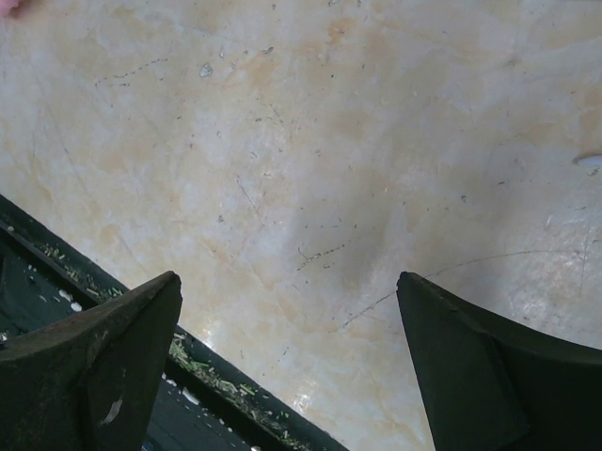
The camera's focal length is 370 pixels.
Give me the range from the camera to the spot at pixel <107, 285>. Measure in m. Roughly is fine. 0.30 m.
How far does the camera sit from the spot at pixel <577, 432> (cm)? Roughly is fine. 6 cm.
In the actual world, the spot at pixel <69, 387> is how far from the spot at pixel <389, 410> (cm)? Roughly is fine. 17 cm.
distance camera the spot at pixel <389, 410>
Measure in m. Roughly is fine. 0.20 m.
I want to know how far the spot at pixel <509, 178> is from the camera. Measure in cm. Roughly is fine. 16 cm.
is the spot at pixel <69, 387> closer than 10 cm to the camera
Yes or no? Yes.
